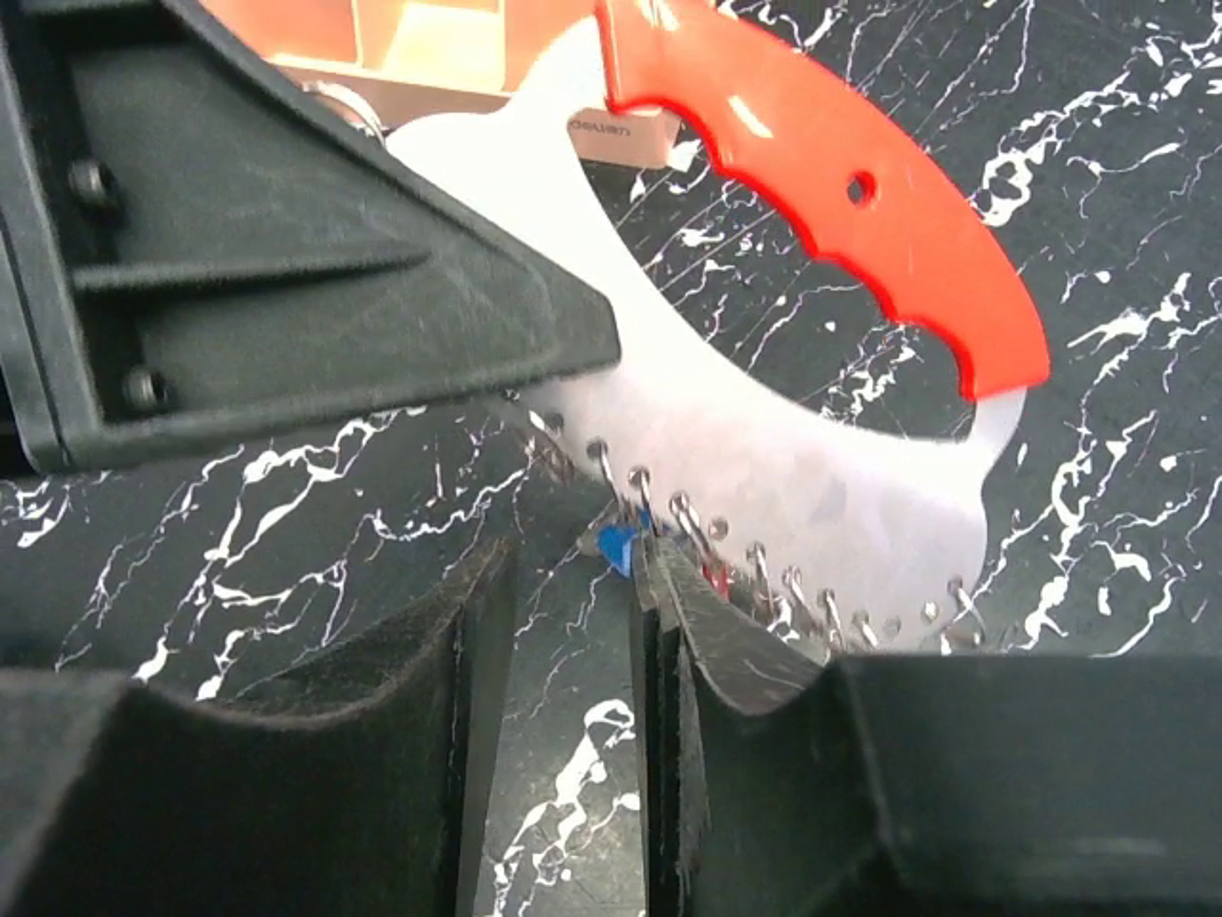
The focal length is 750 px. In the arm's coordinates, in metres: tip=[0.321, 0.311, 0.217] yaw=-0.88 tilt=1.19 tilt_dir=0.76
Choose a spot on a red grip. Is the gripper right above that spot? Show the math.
Red grip: at (871, 205)
Spot straight below the gripper: (665, 632)
Error right in the picture ≈ 0.062 m
Error up in the picture ≈ 0.061 m
Picture right, in the arm's axes = (cos(yaw), sin(yaw)) = (cos(-0.88), sin(-0.88)) = (0.637, -0.771)
Picture up, in the arm's axes = (-sin(yaw), cos(yaw)) = (0.771, 0.637)
Move = error right * picture right + error up * picture up = 0.062 * (0.637, -0.771) + 0.061 * (0.771, 0.637) = (0.087, -0.009) m
New position = tip + move = (0.321, 0.311) + (0.087, -0.009) = (0.408, 0.302) m
Length of the move = sqrt(0.087^2 + (-0.009)^2) = 0.087 m
Lined up (within 0.02 m)? 0.087 >= 0.02, so no
